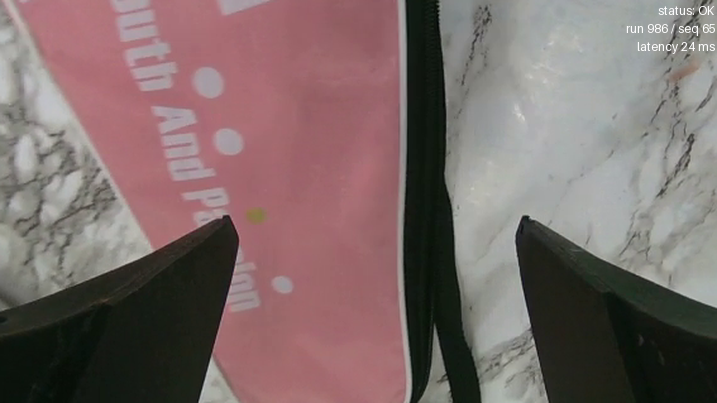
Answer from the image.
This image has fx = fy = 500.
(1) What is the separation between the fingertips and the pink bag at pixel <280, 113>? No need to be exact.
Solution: 7cm
